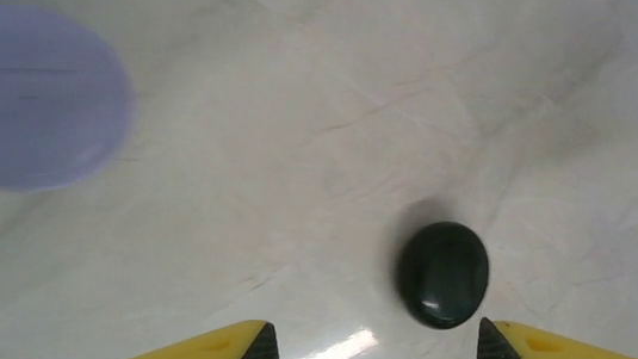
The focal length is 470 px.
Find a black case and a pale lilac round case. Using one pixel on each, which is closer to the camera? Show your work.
Black case: at (444, 273), depth: about 20.8 cm
Pale lilac round case: at (54, 101), depth: about 12.9 cm
Depths: 12.9 < 20.8
Answer: pale lilac round case
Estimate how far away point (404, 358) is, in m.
0.221
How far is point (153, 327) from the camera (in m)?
0.157
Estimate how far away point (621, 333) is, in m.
0.337
